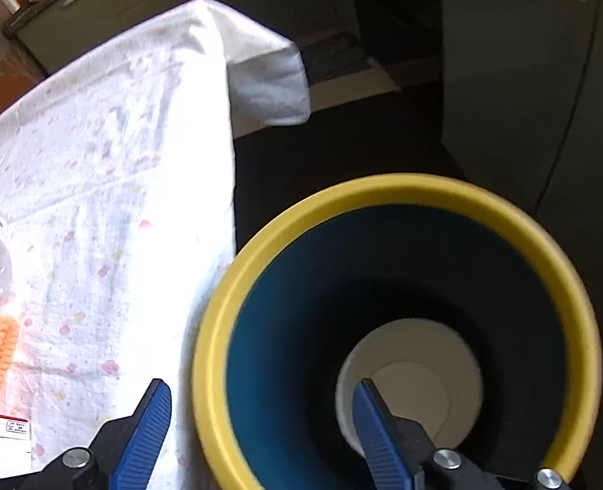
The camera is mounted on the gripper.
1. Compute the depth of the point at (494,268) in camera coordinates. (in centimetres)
22.4 cm
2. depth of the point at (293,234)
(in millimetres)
237 mm
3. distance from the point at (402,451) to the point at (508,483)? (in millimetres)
30 mm
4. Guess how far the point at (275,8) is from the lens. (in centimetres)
131.1 cm
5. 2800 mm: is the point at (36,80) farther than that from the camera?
No
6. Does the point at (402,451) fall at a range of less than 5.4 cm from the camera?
No
